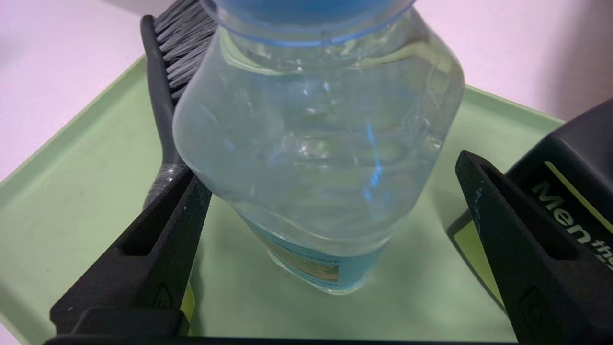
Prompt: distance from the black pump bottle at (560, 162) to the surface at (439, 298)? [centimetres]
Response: 10.1 centimetres.

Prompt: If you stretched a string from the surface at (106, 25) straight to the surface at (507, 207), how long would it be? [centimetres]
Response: 35.6 centimetres.

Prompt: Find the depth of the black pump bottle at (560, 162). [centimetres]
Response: 9.1 centimetres.

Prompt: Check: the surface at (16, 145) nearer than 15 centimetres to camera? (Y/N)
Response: N.

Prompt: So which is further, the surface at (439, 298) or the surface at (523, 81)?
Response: The surface at (523, 81).

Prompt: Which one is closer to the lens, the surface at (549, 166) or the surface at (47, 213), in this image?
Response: The surface at (549, 166).

